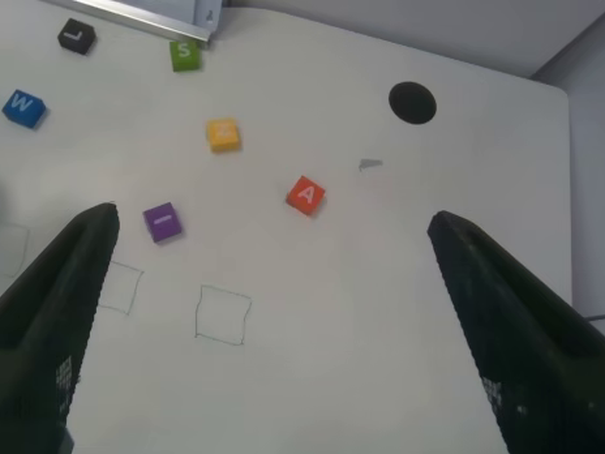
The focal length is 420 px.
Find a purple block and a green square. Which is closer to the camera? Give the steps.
Purple block: pixel (161, 215), depth ≈ 41.4 cm
Green square: pixel (184, 50), depth ≈ 47.0 cm
Comparison: 41.4 < 47.0
Closer: purple block
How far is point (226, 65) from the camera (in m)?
0.491
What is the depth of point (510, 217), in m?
0.474
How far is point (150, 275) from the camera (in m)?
0.412
